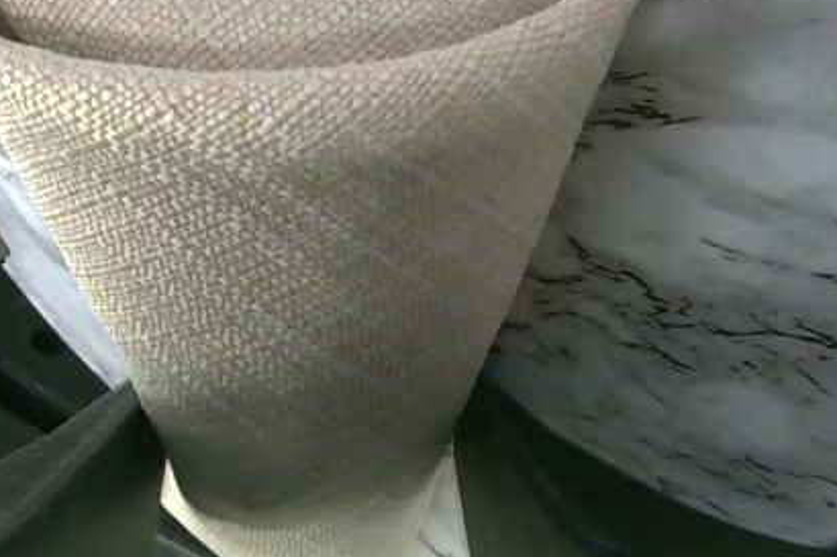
(1) Please say distance from gripper finger tip until the tan woven cloth napkin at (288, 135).
Solution: I estimate 8.5 centimeters.
